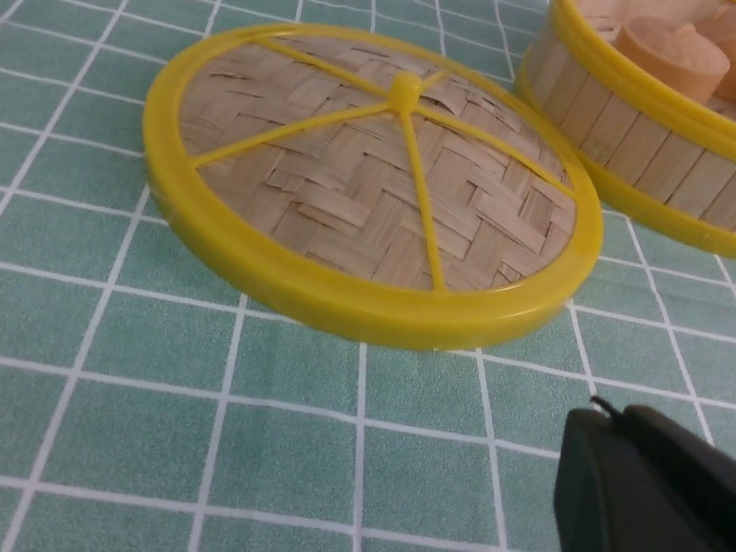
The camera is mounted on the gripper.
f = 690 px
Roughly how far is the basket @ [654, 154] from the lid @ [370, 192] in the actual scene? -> 16.2 centimeters
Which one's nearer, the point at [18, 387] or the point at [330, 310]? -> The point at [18, 387]
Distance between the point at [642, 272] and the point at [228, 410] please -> 22.0 centimeters
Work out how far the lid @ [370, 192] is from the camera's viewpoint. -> 28.3 centimeters
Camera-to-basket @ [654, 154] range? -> 35.5 centimeters
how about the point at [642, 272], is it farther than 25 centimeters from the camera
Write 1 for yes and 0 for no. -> 1
